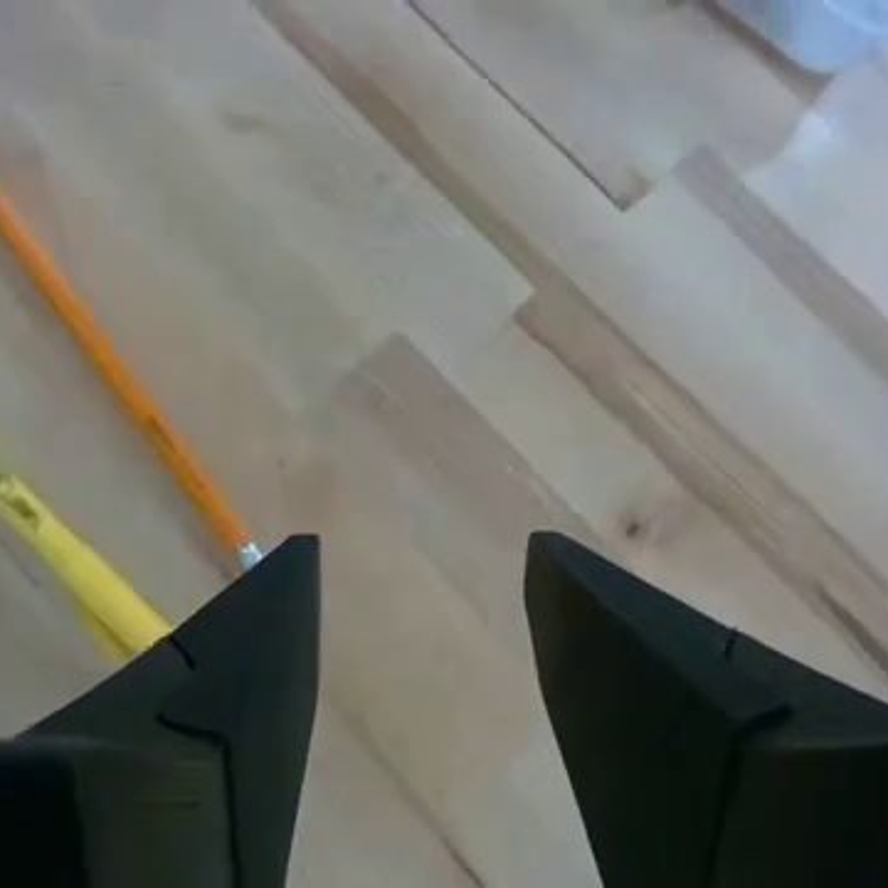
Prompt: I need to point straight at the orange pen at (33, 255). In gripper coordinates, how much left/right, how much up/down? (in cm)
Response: 11.2 to the left / 2.3 up

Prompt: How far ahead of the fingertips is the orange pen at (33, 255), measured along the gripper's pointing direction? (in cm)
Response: 14.8

